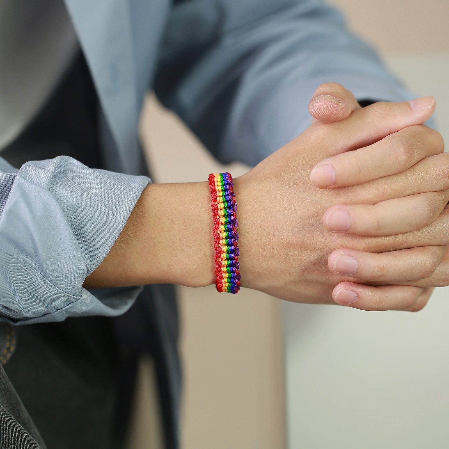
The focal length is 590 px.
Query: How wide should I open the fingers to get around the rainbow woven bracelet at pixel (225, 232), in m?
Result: I'd put it at 0.012m.
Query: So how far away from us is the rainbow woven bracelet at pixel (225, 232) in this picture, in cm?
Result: Somewhere near 29.6cm.
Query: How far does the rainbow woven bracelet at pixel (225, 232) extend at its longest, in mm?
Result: close to 60mm
